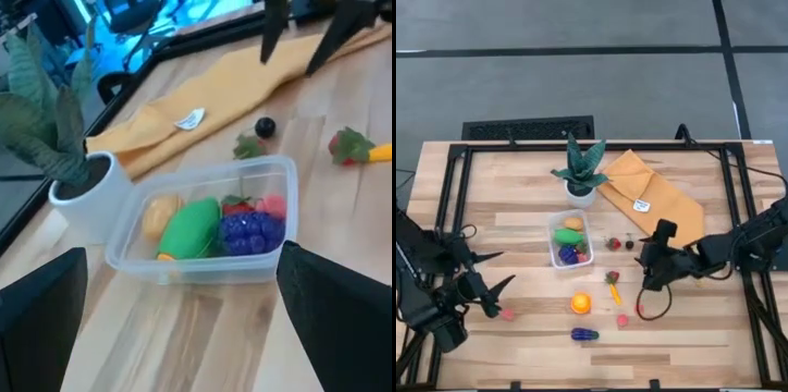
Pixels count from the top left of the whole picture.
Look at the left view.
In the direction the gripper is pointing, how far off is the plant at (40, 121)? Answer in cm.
25.5cm.

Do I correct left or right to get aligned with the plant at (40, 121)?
Left.

